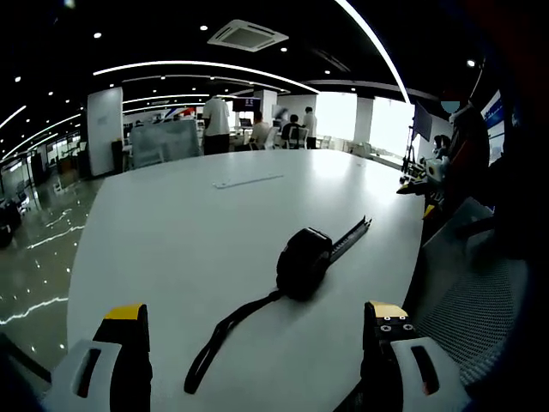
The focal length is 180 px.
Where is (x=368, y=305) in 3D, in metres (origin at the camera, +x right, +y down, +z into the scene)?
(0.066, 0.058, 0.094)

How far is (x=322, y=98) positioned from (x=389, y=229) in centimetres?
761.6

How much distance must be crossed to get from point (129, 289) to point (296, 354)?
257mm

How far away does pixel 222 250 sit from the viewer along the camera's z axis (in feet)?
1.03

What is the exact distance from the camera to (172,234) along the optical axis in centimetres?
33.8

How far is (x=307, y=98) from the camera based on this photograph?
20.261 ft

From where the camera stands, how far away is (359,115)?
530.4 cm

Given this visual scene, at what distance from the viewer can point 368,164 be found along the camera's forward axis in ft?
3.74

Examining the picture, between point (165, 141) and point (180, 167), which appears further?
point (165, 141)

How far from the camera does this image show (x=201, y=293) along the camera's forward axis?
0.23 meters

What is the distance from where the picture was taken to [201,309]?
0.676 ft

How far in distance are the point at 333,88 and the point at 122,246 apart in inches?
312.59

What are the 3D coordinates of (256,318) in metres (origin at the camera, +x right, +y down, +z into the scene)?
(-0.013, 0.129, 0.203)

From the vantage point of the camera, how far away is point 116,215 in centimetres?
38.9

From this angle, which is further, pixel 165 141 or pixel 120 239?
pixel 165 141

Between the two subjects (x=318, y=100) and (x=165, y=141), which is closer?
(x=165, y=141)

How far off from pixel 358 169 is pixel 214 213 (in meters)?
0.88

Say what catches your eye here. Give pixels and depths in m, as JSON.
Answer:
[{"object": "strap", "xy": [222, 338], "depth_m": 0.174}, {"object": "tape measure", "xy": [305, 263], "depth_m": 0.217}]
